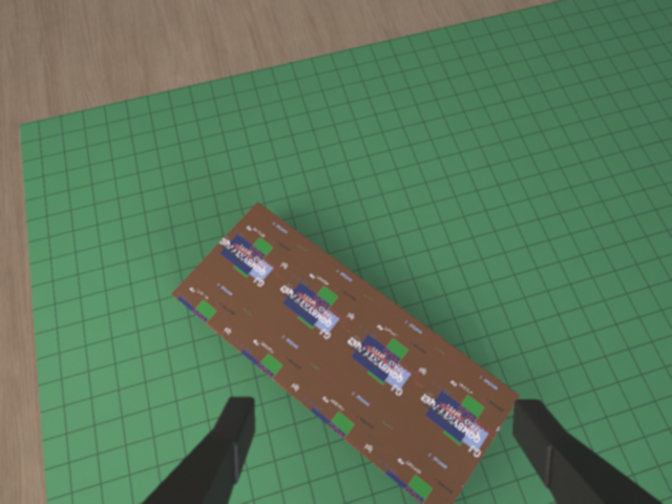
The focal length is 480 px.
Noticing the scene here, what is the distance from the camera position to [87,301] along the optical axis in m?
0.407

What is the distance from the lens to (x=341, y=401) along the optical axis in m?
0.340

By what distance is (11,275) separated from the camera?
1067 millimetres

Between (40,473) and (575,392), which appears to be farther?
(40,473)

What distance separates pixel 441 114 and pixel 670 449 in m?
0.343

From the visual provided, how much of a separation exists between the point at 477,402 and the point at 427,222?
16.5 centimetres

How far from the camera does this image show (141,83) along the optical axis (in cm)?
125.4

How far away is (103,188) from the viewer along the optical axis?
44.5 cm

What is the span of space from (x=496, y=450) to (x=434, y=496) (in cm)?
7.5

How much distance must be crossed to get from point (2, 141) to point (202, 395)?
1153 mm

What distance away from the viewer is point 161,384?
0.383m

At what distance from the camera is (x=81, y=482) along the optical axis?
0.358 metres

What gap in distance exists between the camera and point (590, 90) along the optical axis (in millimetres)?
486

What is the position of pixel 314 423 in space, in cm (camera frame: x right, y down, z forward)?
(-1.7, 13.4, 37.3)

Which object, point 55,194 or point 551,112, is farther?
point 551,112

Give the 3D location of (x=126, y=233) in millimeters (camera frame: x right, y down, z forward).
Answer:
(-188, -16, 429)

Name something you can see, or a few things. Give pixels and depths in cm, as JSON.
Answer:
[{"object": "box", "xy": [350, 355], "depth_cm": 35.2}]

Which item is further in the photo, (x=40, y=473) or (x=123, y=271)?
(x=40, y=473)
